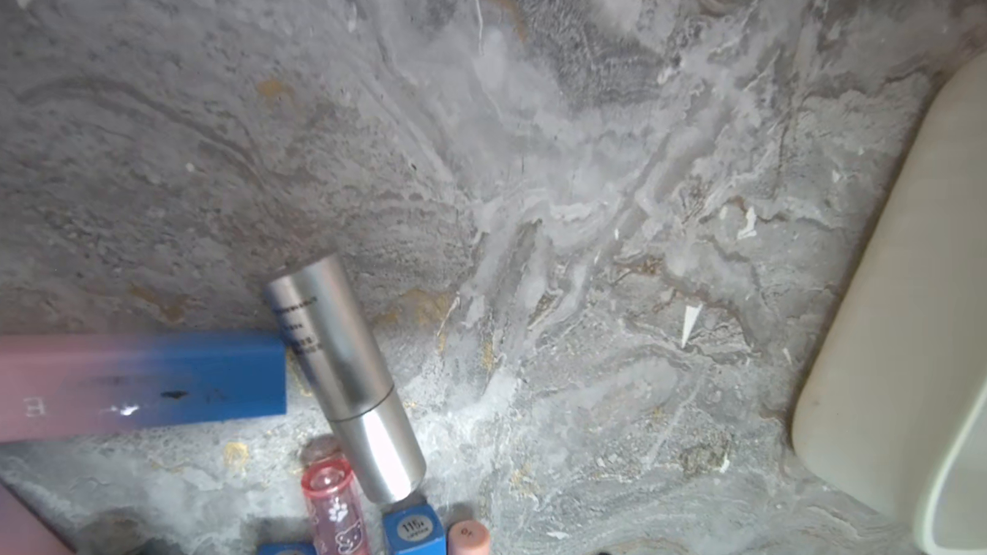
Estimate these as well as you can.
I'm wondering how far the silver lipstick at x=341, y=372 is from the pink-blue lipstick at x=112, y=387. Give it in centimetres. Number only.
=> 5.5
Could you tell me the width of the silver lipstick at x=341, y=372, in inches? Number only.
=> 0.9
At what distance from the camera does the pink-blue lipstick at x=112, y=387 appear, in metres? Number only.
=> 0.102
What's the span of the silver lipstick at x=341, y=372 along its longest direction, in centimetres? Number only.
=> 7.4
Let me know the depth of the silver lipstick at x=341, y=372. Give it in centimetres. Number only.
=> 11.6
